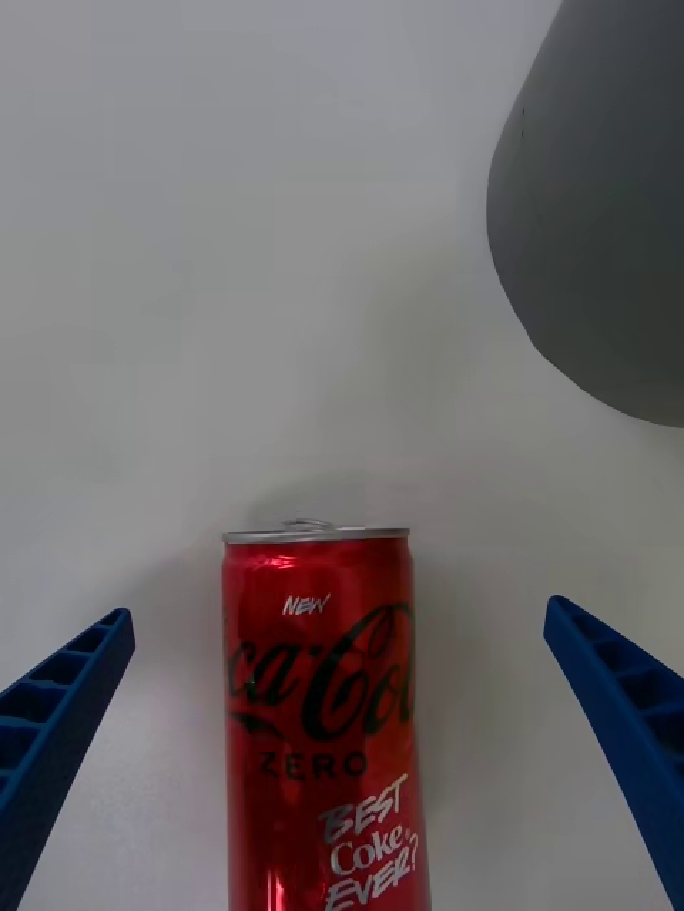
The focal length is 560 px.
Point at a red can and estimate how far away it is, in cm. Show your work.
Pixel: (321, 712)
Edge pixels: (227, 721), (413, 717)
Size in pixels = √((413 − 227)² + (721 − 717)²) = 186 px
Real size ≈ 4.5 cm
Distance from the camera = focal length × real size / size in pixels = 560 × 4.5 / 186 = 13.5 cm
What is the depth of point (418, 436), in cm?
19.2
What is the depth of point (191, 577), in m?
0.176
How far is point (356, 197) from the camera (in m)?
0.200
